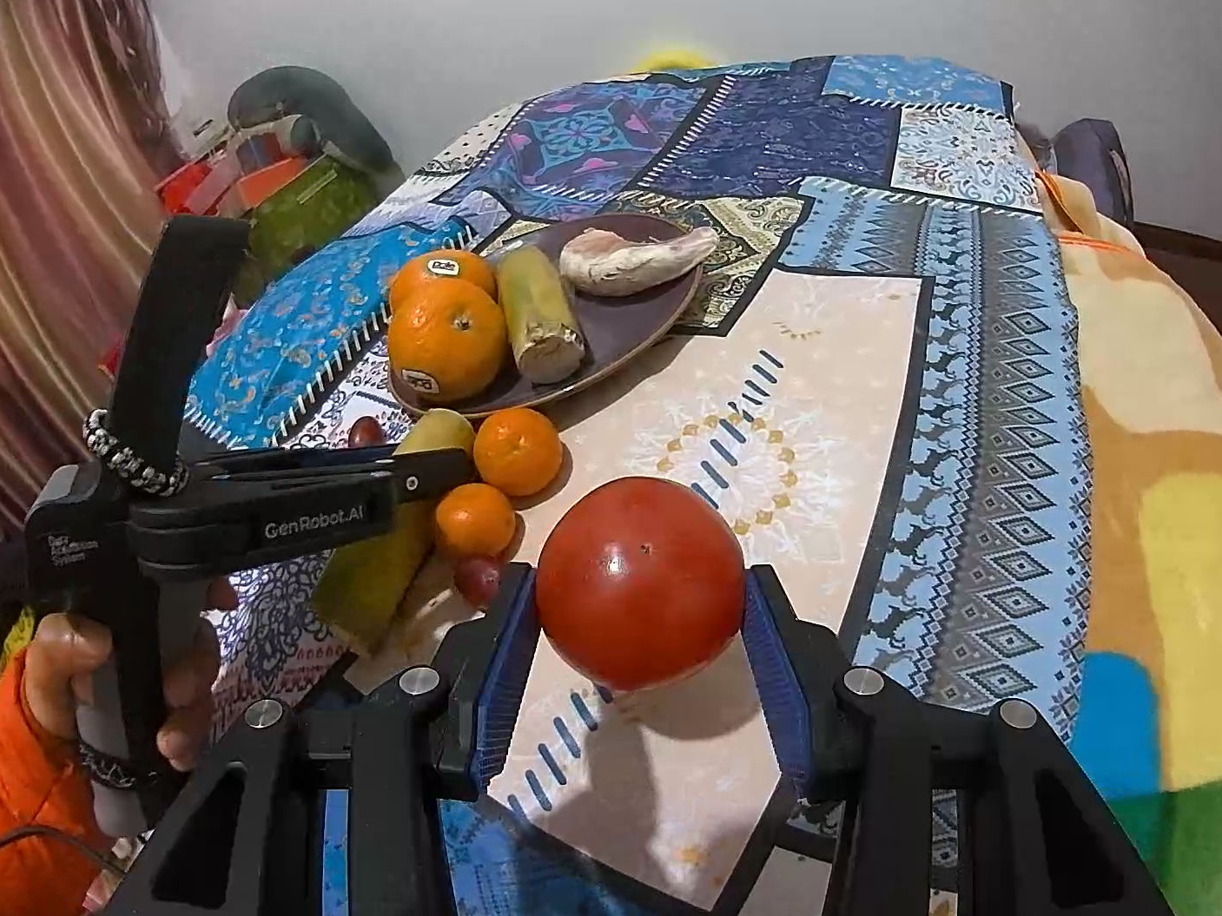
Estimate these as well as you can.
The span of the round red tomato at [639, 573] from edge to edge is 4.6 cm.
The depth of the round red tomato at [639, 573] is 10.2 cm.
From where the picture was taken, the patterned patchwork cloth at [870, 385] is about 21.6 cm away.
